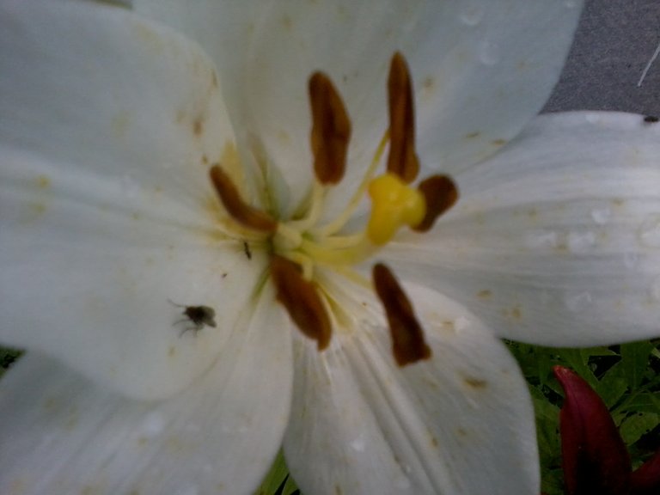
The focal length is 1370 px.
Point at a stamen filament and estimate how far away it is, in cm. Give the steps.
Position in the image: (357, 193)
Edge pixels: (325, 236), (388, 131)
Size in pixels = √((388 − 325)² + (236 − 131)²) = 122 px
True size ≈ 1.9 cm
Depth = focal length × true size / size in pixels = 1370 × 1.9 / 122 = 21.3 cm
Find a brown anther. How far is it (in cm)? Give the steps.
Position in the image: (401, 122)
Edge pixels: (398, 51), (405, 180)
Size in pixels = √((405 − 398)² + (180 − 51)²) = 129 px
True size ≈ 1.9 cm
Depth = focal length × true size / size in pixels = 1370 × 1.9 / 129 = 20.2 cm
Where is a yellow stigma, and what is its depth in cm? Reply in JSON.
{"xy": [393, 207], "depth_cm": 19.1}
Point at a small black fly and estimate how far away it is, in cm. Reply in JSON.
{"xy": [197, 317], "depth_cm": 19.4}
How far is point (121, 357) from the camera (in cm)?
18.5
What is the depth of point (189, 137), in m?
0.19
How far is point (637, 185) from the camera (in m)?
0.22
